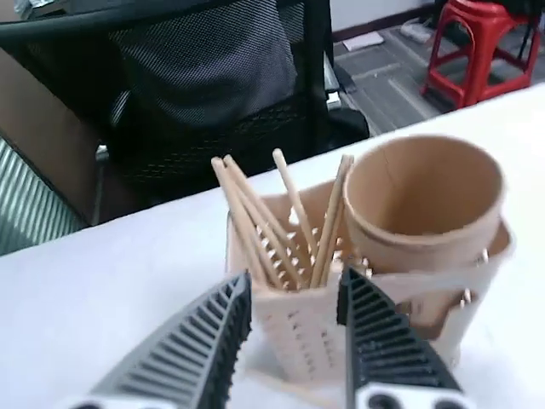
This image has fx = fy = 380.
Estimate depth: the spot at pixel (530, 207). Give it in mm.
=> roughly 364 millimetres
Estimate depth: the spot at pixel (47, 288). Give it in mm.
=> roughly 441 millimetres
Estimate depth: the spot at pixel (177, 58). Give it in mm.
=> roughly 646 millimetres
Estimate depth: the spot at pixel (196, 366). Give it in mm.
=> roughly 87 millimetres
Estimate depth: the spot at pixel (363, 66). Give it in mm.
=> roughly 1917 millimetres
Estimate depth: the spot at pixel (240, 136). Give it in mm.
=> roughly 783 millimetres
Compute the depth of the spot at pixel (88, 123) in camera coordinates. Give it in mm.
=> roughly 748 millimetres
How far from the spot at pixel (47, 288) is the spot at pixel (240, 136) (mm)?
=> roughly 457 millimetres
